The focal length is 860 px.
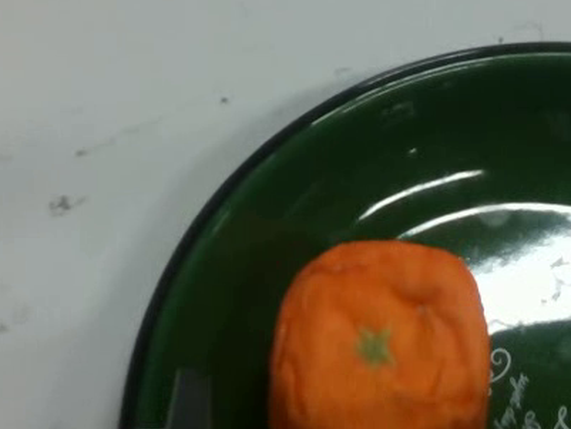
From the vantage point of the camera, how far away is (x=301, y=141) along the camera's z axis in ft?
0.847

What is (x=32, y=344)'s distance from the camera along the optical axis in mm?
264

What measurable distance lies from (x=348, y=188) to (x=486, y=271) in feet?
0.160

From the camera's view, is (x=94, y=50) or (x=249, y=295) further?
(x=94, y=50)

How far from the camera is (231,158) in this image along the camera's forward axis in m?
0.288

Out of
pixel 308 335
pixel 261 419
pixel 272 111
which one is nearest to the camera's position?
pixel 308 335

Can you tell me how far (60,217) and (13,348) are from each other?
0.149 ft

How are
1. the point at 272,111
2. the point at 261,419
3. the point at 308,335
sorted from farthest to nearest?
1. the point at 272,111
2. the point at 261,419
3. the point at 308,335

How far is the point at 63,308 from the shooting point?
269 millimetres

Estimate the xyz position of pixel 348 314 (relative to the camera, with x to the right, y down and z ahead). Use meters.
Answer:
(0.016, 0.025, 0.215)

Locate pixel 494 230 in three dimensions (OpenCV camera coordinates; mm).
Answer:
(65, 5, 270)

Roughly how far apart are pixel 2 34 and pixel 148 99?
0.061 metres

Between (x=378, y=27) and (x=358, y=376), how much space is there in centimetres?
14.5

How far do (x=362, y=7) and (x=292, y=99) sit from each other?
44 mm

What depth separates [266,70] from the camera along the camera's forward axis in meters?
0.301

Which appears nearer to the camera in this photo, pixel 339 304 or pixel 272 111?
pixel 339 304

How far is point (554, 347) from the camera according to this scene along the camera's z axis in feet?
0.843

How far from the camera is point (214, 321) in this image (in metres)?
0.248

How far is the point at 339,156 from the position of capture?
26.3 centimetres

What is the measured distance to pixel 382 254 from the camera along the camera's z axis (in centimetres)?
22.5

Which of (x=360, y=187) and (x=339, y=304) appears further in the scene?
(x=360, y=187)

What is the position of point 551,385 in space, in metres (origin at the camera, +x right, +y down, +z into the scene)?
(0.077, 0.050, 0.253)

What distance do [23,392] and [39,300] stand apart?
2.9cm
